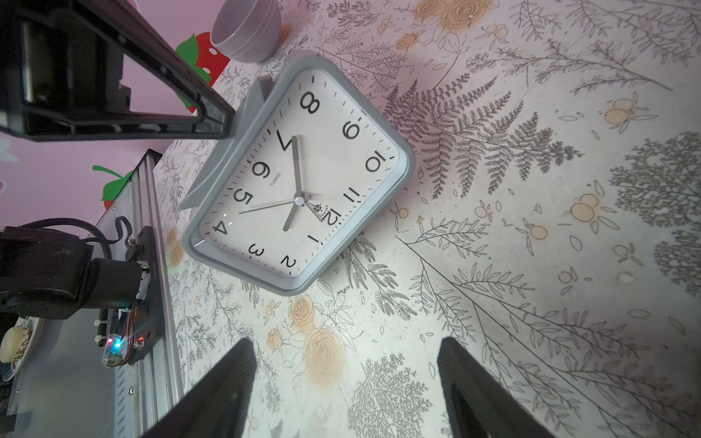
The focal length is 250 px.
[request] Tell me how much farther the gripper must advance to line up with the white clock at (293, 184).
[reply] 8.5 cm
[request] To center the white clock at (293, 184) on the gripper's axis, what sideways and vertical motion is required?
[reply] left by 3.5 cm / up by 3.4 cm
